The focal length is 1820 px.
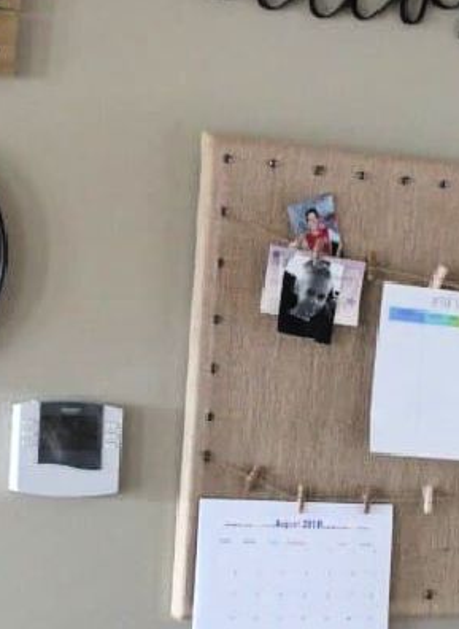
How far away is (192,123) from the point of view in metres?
2.29

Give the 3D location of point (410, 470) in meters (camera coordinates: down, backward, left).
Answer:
(0.21, -2.38, -0.24)

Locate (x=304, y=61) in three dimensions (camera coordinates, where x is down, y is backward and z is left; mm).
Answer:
(-326, -2360, -96)

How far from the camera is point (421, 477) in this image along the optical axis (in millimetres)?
2383

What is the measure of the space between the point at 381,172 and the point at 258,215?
0.62 ft

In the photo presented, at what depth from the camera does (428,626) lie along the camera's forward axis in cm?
240

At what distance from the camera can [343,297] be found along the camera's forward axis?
91.4 inches

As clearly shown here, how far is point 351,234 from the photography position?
2338 mm

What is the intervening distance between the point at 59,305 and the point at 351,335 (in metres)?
0.39

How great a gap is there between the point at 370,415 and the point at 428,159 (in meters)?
0.35

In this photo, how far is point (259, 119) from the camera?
2328 mm

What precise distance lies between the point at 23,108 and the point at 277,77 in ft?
1.14

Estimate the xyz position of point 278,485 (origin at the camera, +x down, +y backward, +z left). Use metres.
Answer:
(0.22, -2.29, -0.06)

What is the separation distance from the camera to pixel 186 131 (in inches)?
89.9

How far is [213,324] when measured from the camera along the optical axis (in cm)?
226

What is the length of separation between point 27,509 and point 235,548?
0.89ft

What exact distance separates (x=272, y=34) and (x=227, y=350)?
0.41 meters

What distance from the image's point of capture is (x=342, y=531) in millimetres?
2320
